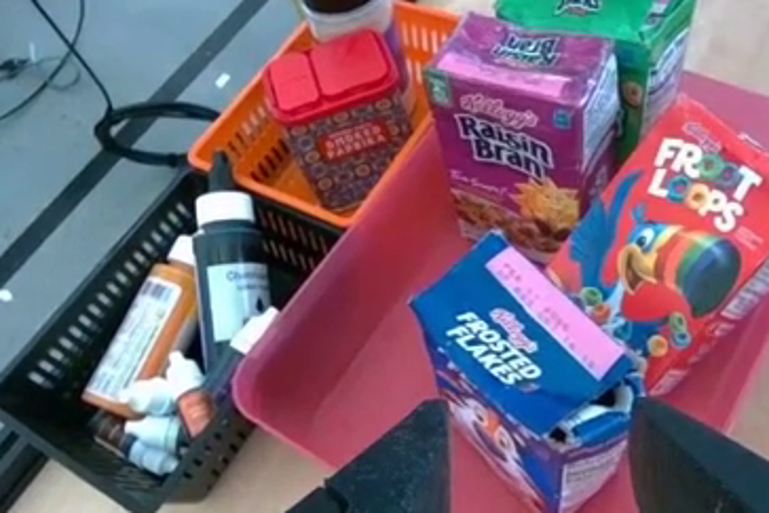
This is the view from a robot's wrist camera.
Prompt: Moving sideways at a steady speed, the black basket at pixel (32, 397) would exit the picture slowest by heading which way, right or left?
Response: right

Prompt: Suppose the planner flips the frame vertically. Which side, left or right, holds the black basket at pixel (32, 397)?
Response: left

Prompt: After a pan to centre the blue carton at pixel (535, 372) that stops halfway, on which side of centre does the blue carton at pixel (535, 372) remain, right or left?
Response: right

